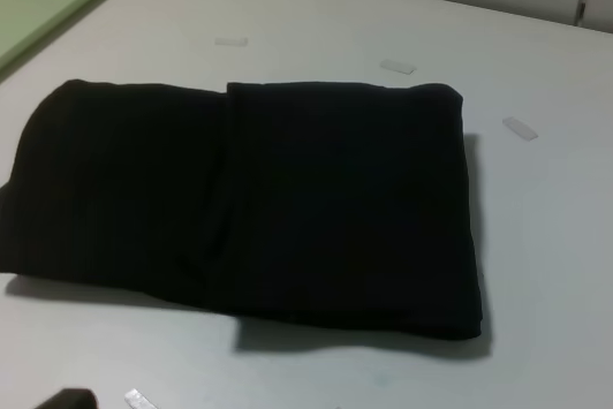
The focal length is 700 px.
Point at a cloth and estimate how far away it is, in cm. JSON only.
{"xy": [303, 203], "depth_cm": 46.7}
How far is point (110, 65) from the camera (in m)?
0.654
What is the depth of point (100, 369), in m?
0.438
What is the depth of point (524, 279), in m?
0.473
